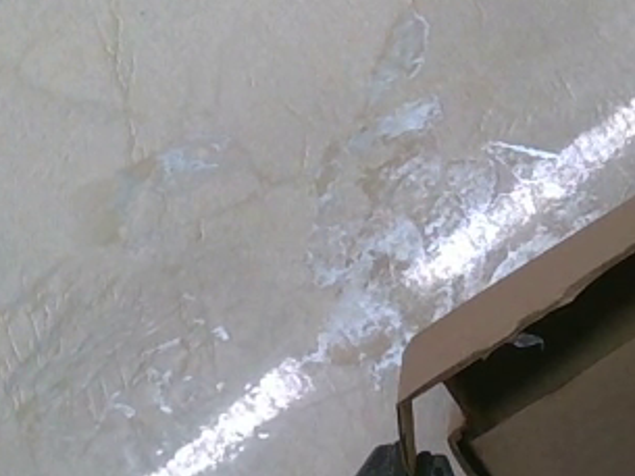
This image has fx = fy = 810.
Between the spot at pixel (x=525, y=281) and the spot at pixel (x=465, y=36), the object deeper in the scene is the spot at pixel (x=465, y=36).
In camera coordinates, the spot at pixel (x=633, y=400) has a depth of 0.150 m.
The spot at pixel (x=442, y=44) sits 0.265 m from the camera.
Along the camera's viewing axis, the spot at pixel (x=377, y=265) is 0.261 m out.
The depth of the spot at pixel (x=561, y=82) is 0.256 m.
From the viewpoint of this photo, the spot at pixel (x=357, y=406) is 0.256 m away.
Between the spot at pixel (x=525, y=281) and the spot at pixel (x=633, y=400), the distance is 0.032 m.
